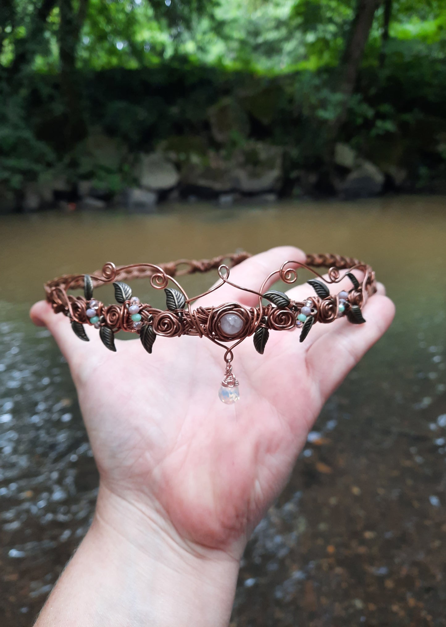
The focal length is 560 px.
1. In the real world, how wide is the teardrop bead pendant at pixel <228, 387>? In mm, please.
8mm.
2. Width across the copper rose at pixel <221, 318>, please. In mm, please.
22mm.
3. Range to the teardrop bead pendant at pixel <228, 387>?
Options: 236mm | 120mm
236mm
